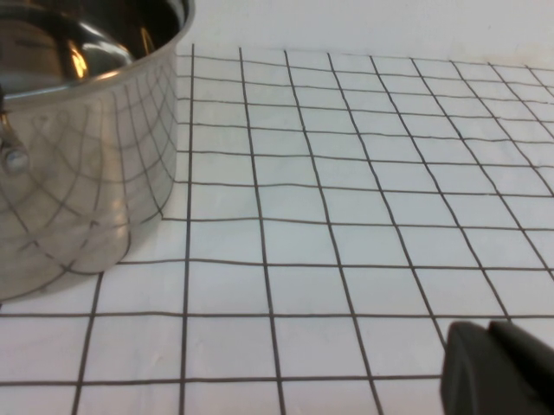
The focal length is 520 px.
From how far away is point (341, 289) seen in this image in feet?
1.021

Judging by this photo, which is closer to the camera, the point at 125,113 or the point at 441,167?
the point at 125,113

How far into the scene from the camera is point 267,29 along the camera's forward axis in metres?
0.508

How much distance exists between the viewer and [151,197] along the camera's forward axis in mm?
303

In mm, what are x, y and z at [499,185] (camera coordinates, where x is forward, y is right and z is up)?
(411, 174, 26)

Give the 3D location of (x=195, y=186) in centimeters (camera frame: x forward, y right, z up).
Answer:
(35.9, -5.5, 2.2)

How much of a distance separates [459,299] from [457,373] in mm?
226

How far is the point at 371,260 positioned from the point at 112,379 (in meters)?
0.168

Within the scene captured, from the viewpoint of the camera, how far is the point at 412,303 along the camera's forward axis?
0.311 m

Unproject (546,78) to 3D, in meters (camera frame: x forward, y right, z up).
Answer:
(0.564, 0.289, 0.150)

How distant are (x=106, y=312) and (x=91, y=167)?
3.13 inches

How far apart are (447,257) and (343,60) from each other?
0.261 meters

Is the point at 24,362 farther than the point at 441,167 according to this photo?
No

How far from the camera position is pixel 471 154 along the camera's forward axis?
0.438 metres

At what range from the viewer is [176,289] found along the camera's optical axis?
0.961 ft

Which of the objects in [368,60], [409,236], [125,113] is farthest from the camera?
[368,60]

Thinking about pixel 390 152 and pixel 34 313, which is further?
pixel 390 152

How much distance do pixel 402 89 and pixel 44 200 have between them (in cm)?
36.4

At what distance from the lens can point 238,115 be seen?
1.410ft

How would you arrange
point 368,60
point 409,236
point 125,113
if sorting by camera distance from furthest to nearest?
point 368,60
point 409,236
point 125,113

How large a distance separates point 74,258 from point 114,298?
3.0 cm

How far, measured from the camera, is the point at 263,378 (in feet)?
0.857

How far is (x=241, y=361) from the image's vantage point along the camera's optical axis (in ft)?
0.873
